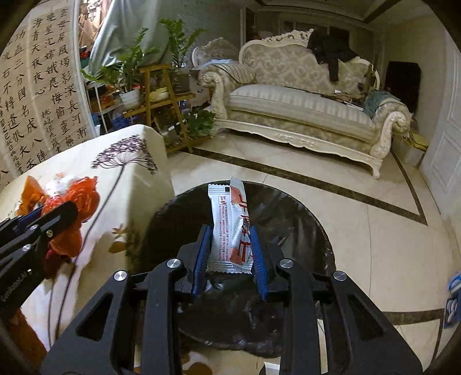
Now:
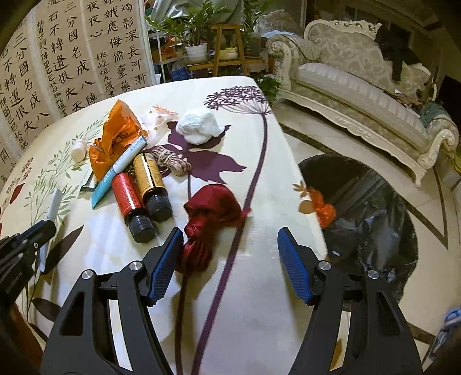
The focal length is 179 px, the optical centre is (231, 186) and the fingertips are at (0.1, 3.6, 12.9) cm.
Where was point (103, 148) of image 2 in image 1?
[23, 211]
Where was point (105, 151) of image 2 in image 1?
[25, 213]
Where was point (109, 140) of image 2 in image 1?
[26, 205]
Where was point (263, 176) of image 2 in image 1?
[96, 224]
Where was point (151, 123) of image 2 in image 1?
[53, 188]
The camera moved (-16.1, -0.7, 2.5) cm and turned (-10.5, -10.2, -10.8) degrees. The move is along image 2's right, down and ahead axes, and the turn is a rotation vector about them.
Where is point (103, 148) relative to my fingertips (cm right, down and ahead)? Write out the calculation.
Same point in image 1: (23, 211)
Lens distortion: too large to triangulate
Estimated depth ~ 15.6 cm
Right of the camera ~ -14.1 cm
Down from the camera ~ -4.2 cm
From the fingertips = (right, down, depth) - fingertips = (-14.1, -4.2, 15.6) - (0.1, 3.6, 12.9) = (-14.2, -7.8, 2.7) cm
Between the fingers? no
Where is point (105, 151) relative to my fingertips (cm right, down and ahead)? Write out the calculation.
Same point in image 1: (25, 213)
Lens distortion: too large to triangulate
Estimated depth ~ 15.8 cm
Right of the camera ~ -13.8 cm
Down from the camera ~ -3.8 cm
From the fingertips = (right, down, depth) - fingertips = (-13.8, -3.8, 15.8) - (0.1, 3.6, 12.9) = (-13.9, -7.4, 2.9) cm
Between the fingers? no
